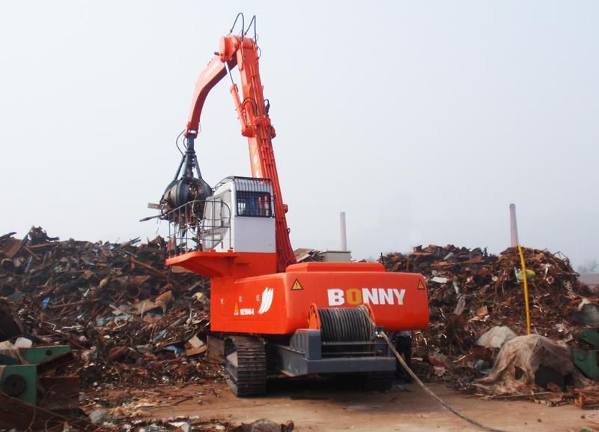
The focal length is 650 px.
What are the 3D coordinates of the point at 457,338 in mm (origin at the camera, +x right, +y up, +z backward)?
(3305, -2567, -13539)

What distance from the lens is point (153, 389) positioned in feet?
35.6

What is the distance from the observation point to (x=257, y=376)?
9820 mm

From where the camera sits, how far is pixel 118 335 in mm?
14133

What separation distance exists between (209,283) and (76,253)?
5.35m

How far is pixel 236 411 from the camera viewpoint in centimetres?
887

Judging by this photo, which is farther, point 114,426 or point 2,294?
point 2,294

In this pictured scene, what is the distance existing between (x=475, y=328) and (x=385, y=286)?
6.21 m

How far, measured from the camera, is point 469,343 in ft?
44.2

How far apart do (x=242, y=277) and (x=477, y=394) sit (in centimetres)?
425

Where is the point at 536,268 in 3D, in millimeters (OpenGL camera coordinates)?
(5879, -1291, -16016)

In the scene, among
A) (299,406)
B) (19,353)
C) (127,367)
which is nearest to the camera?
(19,353)

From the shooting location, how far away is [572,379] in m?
9.66

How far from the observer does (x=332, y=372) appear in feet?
26.7

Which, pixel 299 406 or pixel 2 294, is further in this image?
pixel 2 294

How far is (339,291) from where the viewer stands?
30.0 ft

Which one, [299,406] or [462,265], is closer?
[299,406]

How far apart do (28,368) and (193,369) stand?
6.31 metres

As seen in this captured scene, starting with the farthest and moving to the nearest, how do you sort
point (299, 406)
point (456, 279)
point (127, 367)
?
point (456, 279)
point (127, 367)
point (299, 406)

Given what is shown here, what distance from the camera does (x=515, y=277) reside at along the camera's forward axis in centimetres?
1642

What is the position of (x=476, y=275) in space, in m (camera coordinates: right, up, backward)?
(4.77, -1.60, -17.41)

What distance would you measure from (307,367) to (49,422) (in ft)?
10.4

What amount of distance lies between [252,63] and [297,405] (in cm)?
706
